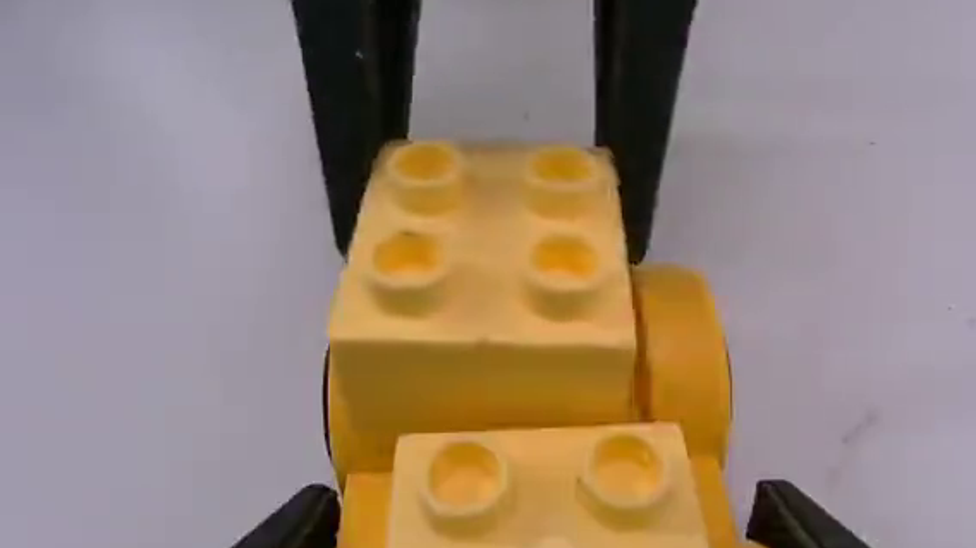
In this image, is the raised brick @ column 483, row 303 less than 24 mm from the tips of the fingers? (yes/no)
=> no
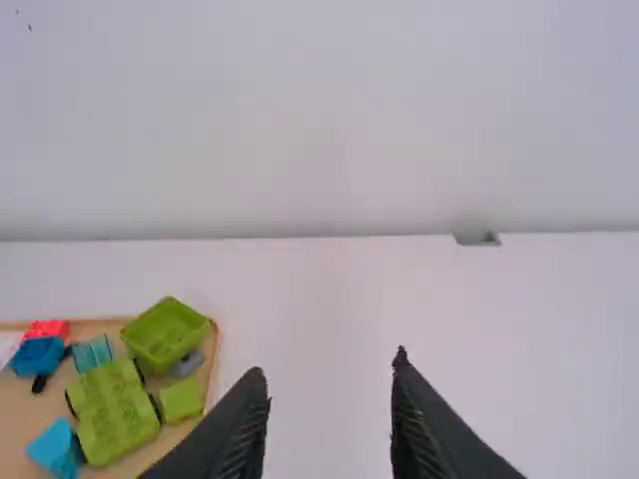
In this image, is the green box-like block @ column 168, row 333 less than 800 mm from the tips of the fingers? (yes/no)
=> yes
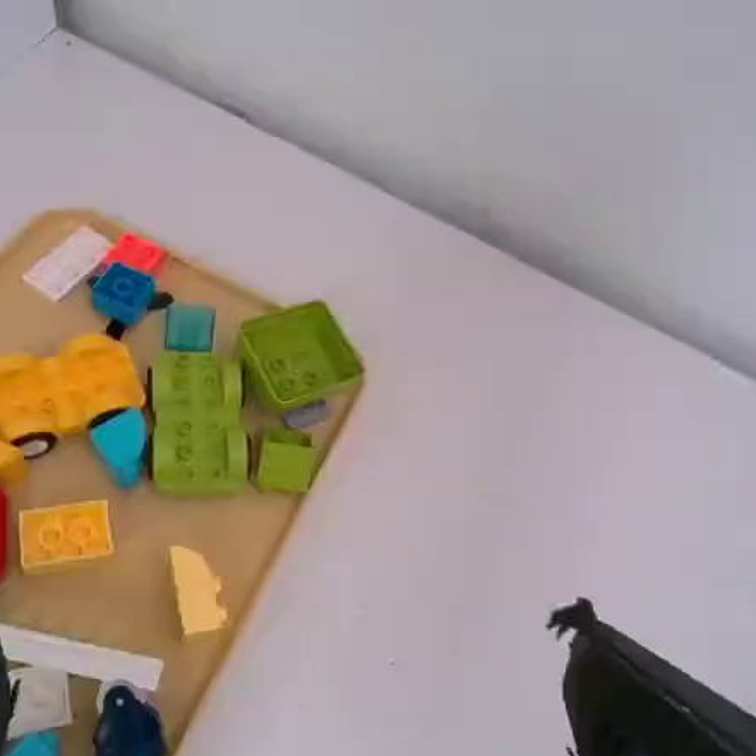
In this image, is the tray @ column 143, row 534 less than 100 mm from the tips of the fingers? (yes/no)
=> no
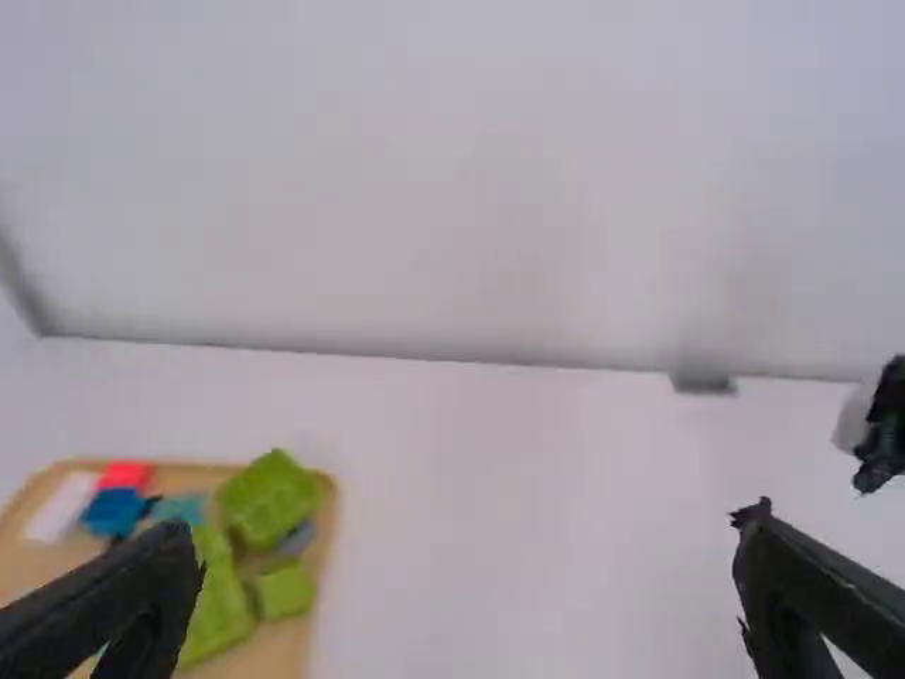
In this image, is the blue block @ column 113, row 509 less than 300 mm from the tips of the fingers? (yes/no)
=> no
